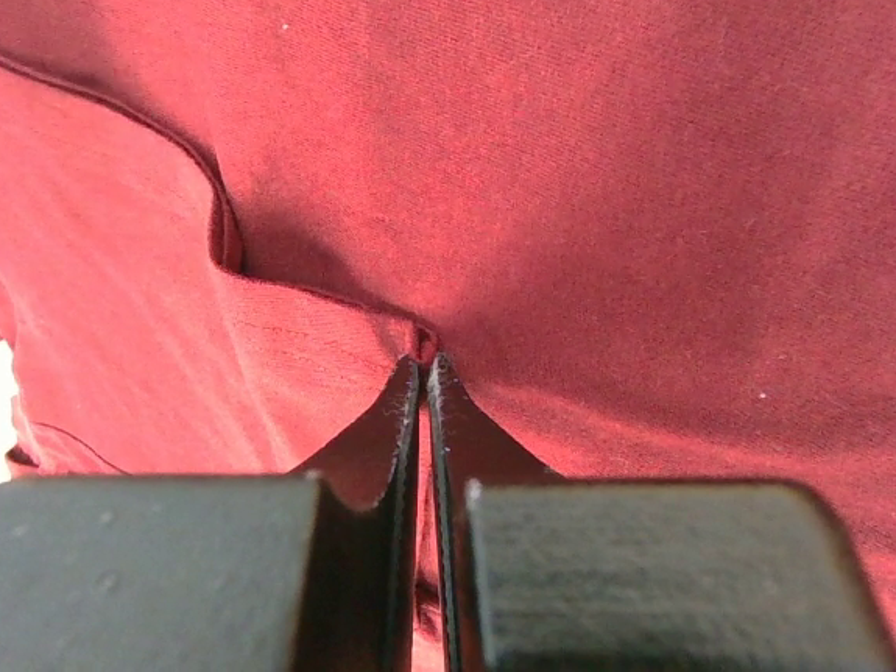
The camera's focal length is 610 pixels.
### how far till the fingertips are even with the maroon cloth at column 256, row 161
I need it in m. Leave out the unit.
0.039

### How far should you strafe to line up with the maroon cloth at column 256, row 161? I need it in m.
0.042 to the left

